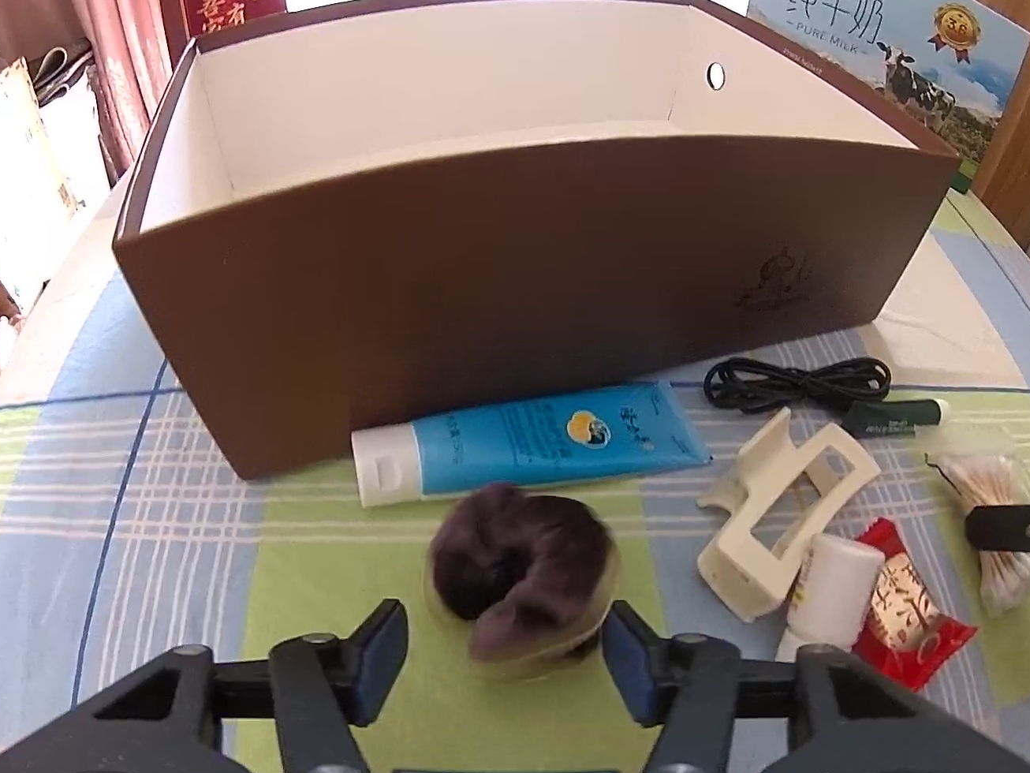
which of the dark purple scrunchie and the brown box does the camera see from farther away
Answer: The brown box, by depth.
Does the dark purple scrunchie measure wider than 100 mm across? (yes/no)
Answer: no
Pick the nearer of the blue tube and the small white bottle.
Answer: The small white bottle is in front.
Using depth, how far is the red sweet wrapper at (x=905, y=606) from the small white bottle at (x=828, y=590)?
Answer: My estimate is 40 mm.
